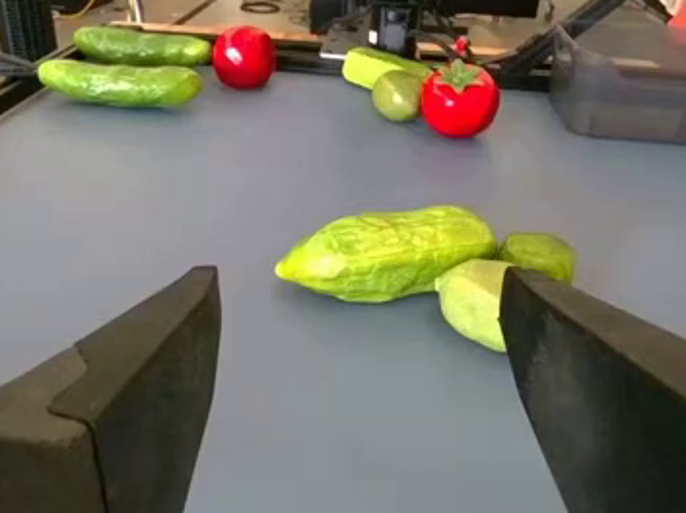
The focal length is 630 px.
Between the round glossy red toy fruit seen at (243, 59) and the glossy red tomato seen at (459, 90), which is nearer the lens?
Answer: the glossy red tomato
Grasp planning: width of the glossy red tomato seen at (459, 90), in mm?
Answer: 67 millimetres
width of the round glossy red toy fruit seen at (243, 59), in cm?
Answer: 7 centimetres
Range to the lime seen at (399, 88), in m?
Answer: 0.60 metres
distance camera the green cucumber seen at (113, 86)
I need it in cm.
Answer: 60 centimetres
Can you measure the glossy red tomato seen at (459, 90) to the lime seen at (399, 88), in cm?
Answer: 7 centimetres
